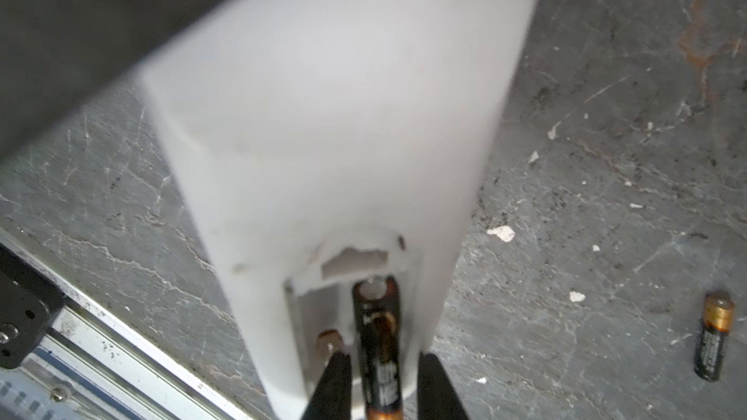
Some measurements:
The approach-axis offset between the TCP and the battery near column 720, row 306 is 2.5 inches.
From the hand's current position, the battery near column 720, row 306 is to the right.
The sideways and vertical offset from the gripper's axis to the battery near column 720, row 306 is 6.4 inches right and 1.9 inches down.
